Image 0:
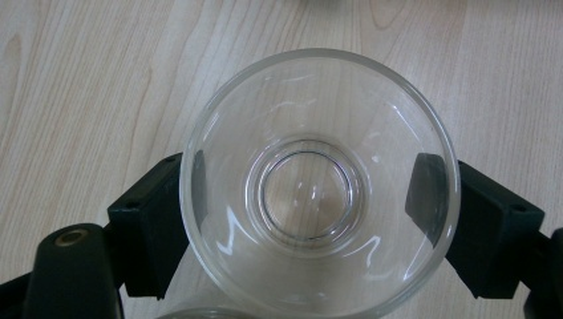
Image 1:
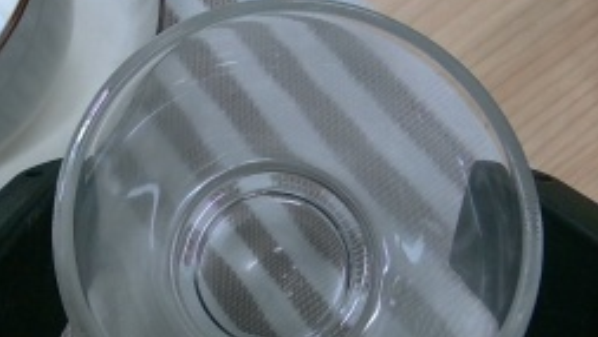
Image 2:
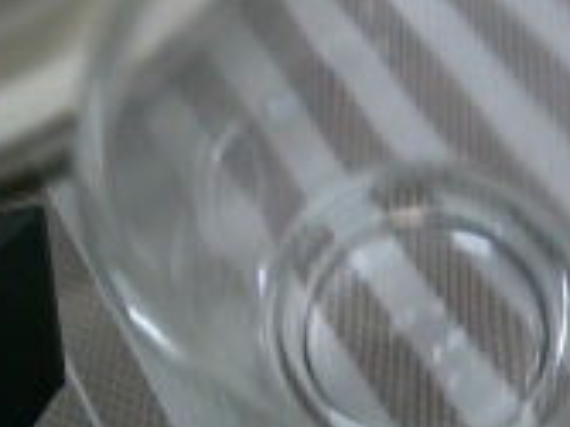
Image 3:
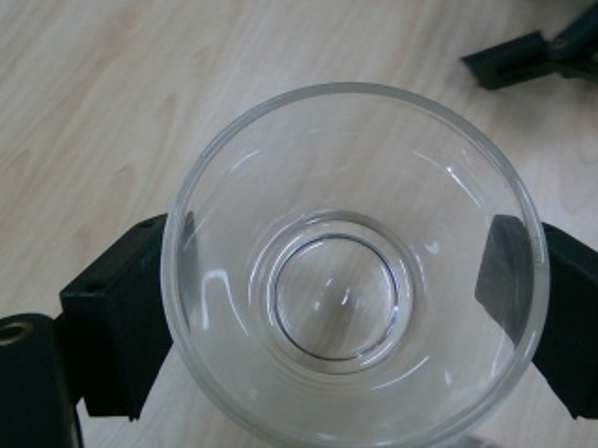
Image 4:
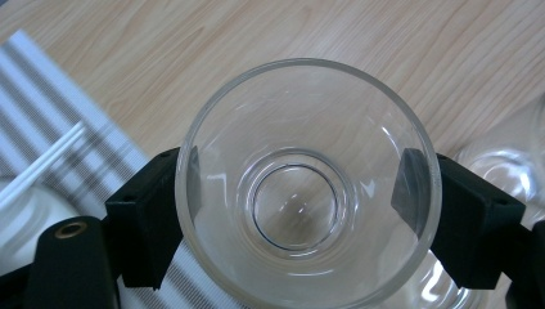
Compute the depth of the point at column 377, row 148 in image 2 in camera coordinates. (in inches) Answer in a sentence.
The picture puts the point at column 377, row 148 in image 2 at a depth of 6.5 inches.
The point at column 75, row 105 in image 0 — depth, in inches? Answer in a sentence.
Relative to the camera, the point at column 75, row 105 in image 0 sits at a depth of 6.9 inches.
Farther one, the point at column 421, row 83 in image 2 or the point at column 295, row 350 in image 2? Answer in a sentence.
Between the point at column 421, row 83 in image 2 and the point at column 295, row 350 in image 2, the one lying at greater depth is the point at column 421, row 83 in image 2.
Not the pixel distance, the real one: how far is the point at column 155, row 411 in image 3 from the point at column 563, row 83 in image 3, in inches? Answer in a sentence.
A string stretched from the point at column 155, row 411 in image 3 to the point at column 563, row 83 in image 3 would measure 10.7 inches.
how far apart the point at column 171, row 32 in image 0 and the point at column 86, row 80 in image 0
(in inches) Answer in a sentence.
The point at column 86, row 80 in image 0 lies at a distance from the point at column 171, row 32 in image 0 of about 2.4 inches.
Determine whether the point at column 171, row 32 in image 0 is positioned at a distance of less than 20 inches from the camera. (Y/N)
Y.
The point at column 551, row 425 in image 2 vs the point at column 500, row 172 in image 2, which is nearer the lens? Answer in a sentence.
The nearer to the camera, of the point at column 551, row 425 in image 2 and the point at column 500, row 172 in image 2, is the point at column 551, row 425 in image 2.
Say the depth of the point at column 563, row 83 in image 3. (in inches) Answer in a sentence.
The z-distance from the camera to the point at column 563, row 83 in image 3 is 8.6 inches.
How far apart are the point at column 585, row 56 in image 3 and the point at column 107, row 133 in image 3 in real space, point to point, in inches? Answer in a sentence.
As the crow flies, the point at column 585, row 56 in image 3 to the point at column 107, row 133 in image 3 is 9.7 inches.
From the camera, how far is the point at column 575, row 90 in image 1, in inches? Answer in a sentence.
The camera sees the point at column 575, row 90 in image 1 at a depth of 7.7 inches.
